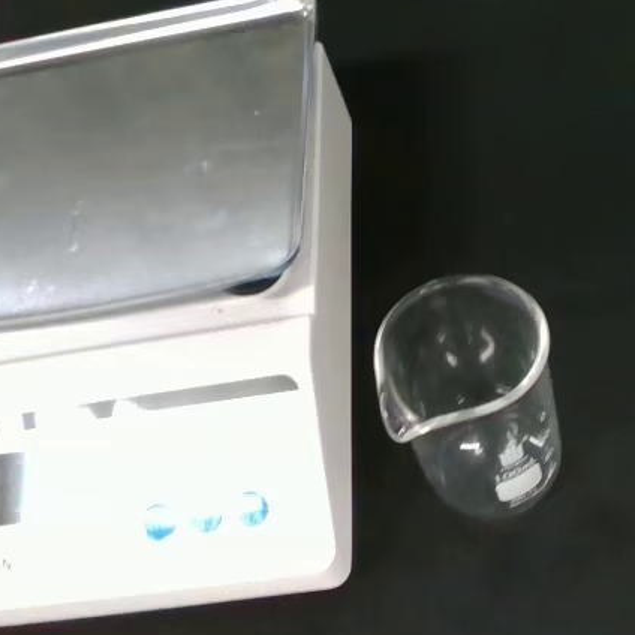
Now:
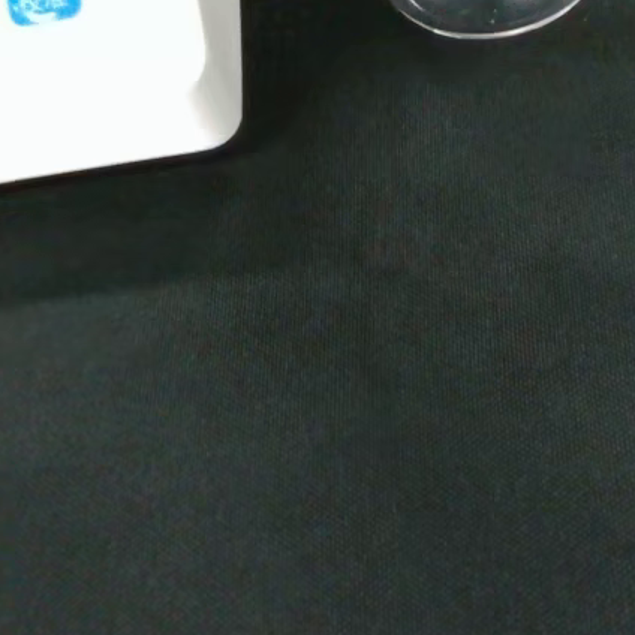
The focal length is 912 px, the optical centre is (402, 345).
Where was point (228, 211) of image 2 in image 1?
[341, 620]
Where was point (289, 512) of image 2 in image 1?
out of view
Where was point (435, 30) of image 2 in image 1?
[459, 512]
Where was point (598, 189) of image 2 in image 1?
[547, 622]
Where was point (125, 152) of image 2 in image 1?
[287, 593]
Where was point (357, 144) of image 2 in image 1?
[414, 580]
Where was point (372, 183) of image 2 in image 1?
[421, 607]
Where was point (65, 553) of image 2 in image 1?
out of view
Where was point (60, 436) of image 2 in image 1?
out of view
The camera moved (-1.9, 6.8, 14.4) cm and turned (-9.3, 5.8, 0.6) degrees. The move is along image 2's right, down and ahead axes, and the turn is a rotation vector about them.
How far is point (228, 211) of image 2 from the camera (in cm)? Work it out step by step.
In image 1: (341, 620)
Lens distortion: small
Without the rotation = (341, 620) rotated by (9.3, -5.8, -0.6) degrees = (253, 468)
Disparity in y = 468 − 211 = 257 px
Pixels from centre = 468 − 345 = 123 px
Depth = (focal length × move down − pixels from centre × move ahead) ÷ disparity = (912 × 6.8 − 123 × 14.4) ÷ 257 = (6201.6 − 1771.2) ÷ 257 = 4430.4 ÷ 257 = 17.2 cm
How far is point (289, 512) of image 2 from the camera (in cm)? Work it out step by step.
In image 1: out of view, so can't triangulate
Depth ≈ 14.9 cm
